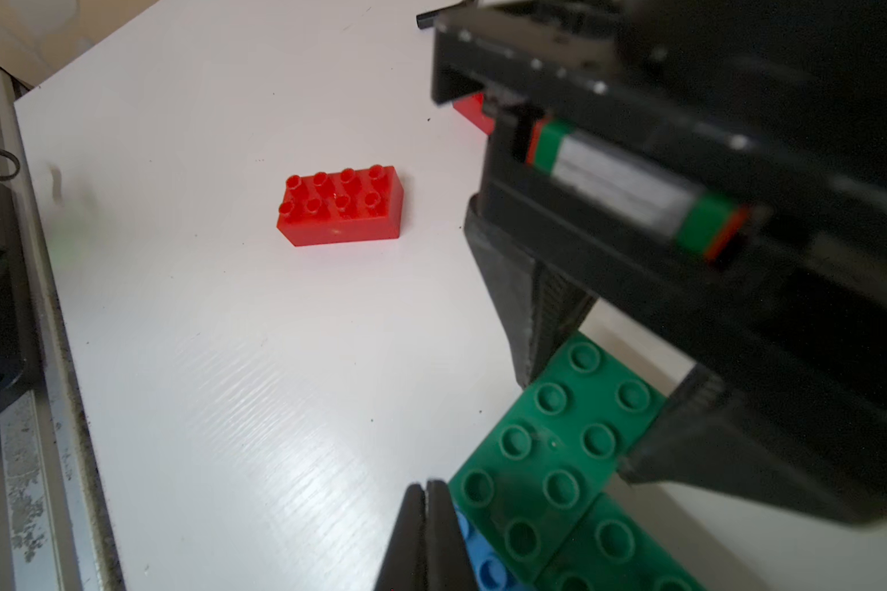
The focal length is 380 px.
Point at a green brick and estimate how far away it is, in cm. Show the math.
Location: (533, 477)
Edge pixels: (485, 538), (624, 366)
Apparent span = sqrt((624 - 485)**2 + (538 - 366)**2) = 221 px
Real span ~ 6.5 cm
Distance from the camera = focal length * real span / apparent span = 380 * 6.5 / 221 = 11.2 cm
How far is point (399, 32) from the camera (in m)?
0.292
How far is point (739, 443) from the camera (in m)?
0.062
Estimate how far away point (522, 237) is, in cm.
7.3
